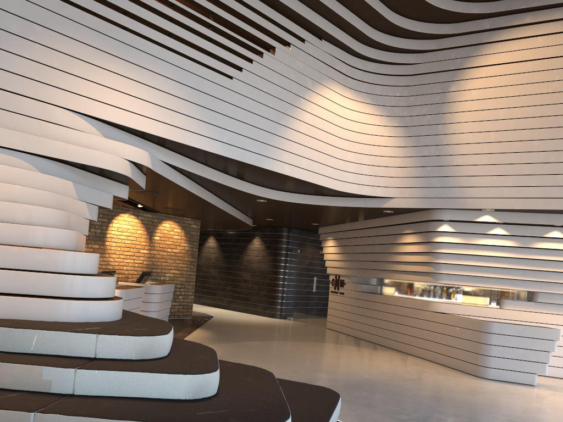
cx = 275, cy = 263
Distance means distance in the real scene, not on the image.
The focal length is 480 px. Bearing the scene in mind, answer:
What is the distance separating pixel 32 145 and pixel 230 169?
3.19m

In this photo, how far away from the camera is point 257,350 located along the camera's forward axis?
8.40 m

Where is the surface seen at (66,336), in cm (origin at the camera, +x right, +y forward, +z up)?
(-138, 319, -48)

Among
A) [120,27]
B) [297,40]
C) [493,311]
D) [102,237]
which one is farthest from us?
[102,237]

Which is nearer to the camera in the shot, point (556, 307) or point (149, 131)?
point (149, 131)

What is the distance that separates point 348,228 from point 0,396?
9537 millimetres

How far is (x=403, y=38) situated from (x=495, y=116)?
208cm

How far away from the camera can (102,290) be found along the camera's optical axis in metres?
3.89

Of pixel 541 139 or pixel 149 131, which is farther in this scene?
pixel 541 139

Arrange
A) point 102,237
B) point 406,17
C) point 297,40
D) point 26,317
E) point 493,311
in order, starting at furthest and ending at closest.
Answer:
1. point 102,237
2. point 493,311
3. point 406,17
4. point 297,40
5. point 26,317

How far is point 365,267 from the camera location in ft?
36.3

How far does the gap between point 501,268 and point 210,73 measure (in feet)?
19.1

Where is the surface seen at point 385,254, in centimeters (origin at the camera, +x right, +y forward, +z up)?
(232, 1024, 18)

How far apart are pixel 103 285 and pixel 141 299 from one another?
4811 mm

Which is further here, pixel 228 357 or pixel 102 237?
pixel 102 237

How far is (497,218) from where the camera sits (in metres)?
7.98

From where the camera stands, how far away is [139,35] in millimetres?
5548

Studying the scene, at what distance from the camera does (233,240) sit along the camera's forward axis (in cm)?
1561

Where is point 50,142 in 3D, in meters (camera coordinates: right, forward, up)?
(-2.22, 4.76, 1.19)

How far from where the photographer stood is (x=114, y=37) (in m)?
5.27

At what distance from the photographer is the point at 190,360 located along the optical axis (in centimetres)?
347

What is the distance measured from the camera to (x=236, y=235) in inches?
612

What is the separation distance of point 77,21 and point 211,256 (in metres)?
11.6
